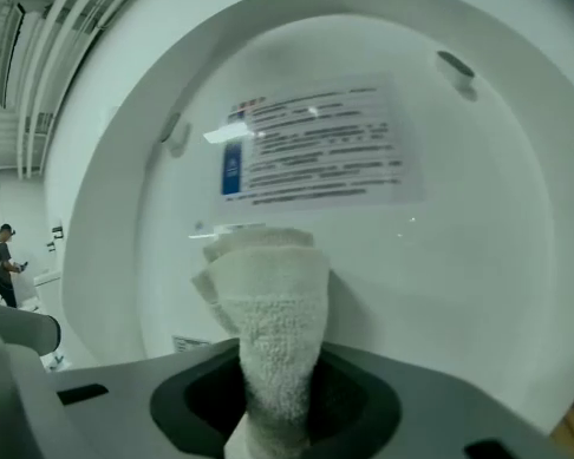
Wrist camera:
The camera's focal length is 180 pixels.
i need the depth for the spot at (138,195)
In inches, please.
6.3 in

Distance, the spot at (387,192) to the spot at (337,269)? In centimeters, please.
5.8 cm

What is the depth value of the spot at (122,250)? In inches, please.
5.6 in

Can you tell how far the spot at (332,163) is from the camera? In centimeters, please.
11.8 cm

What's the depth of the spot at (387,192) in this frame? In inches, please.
4.2 in

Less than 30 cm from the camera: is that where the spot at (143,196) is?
Yes

